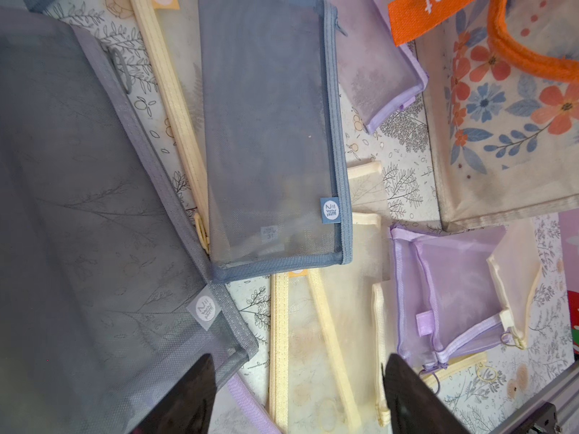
- Is the orange handle @ (566, 67) left or right of the robot hand?
- right
- To point my fingers straight at the orange handle @ (566, 67), up or down in my image?
- up
- Depth reading at the orange handle @ (566, 67) in millimetres?
- 192 millimetres
